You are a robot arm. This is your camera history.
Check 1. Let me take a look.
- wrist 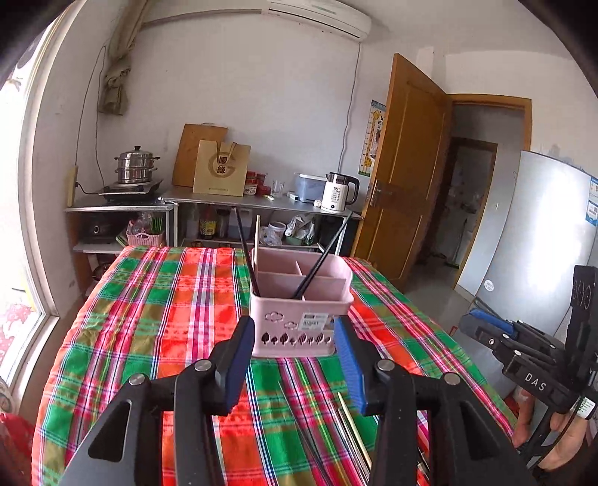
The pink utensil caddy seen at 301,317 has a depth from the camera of 31.3 cm.
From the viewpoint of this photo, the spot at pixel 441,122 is 133.4 cm away.
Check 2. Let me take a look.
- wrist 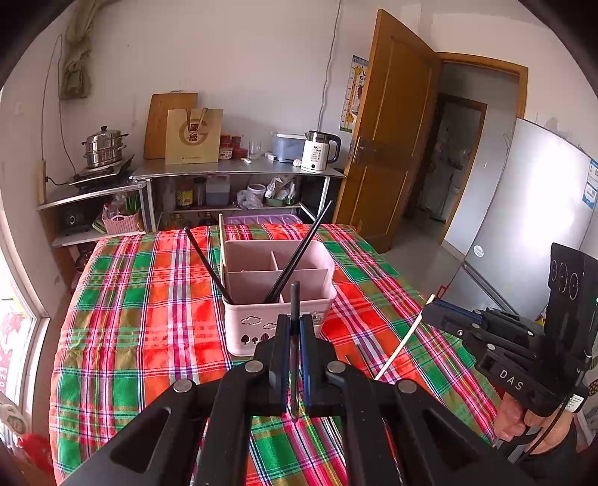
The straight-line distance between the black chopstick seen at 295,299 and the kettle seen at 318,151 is 121.4 cm.
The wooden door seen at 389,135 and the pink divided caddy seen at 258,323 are 153.0 cm apart.
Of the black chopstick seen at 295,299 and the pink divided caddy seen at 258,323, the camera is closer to the black chopstick.
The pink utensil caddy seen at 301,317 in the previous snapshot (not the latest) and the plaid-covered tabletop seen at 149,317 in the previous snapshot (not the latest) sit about 26.3 cm from each other.
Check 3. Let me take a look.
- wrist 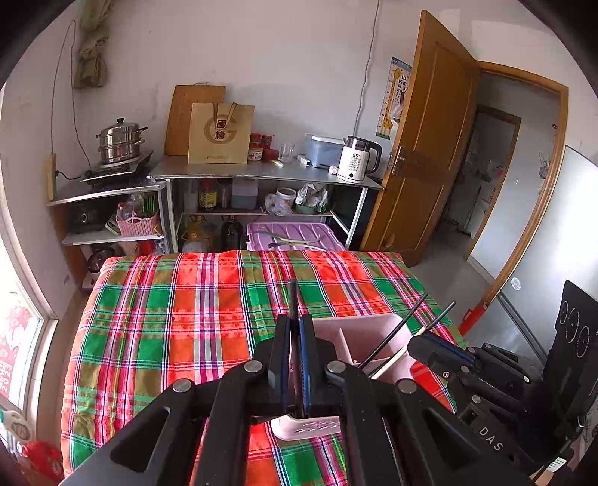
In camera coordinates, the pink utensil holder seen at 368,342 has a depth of 25.9 cm.
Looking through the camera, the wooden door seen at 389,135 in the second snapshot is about 129.1 cm away.
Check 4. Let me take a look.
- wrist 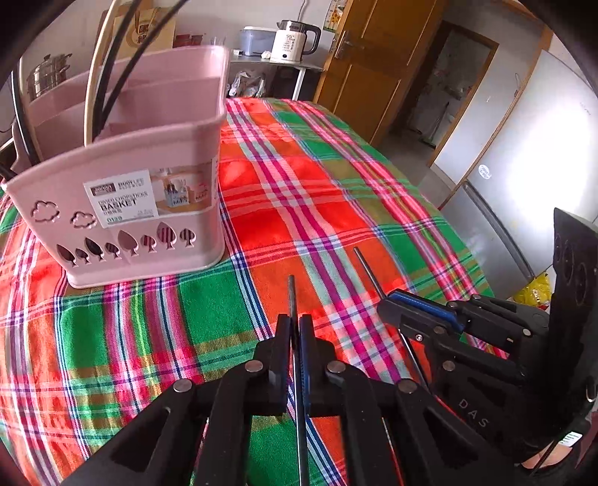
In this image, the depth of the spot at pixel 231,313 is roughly 14.8 cm.
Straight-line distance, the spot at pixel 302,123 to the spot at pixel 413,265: 30.0 cm.
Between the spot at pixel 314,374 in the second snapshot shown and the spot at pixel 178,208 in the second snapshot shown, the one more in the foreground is the spot at pixel 314,374 in the second snapshot shown.
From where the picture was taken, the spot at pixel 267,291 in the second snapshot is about 31.2 cm away.
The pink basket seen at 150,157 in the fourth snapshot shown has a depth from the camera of 8.0 cm.
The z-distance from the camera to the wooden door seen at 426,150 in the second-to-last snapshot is 114.2 cm.
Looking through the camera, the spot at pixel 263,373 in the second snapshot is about 7.7 cm away.
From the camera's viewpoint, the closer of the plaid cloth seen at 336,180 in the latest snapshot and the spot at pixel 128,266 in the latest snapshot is the spot at pixel 128,266 in the latest snapshot.
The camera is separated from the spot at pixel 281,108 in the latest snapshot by 37.0 cm.
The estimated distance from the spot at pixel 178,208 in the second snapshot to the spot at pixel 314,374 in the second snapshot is 151.6 cm.
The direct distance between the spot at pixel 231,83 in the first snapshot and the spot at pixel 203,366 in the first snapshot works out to 173.0 cm.
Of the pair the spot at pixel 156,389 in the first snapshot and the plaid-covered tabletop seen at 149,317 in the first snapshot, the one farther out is the plaid-covered tabletop seen at 149,317 in the first snapshot.
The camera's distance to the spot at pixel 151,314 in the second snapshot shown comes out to 33.4 cm.
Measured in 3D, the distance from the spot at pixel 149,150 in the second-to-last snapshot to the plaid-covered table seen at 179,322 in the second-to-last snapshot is 122.7 cm.
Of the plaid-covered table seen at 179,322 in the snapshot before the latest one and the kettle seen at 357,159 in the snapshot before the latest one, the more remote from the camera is the kettle.
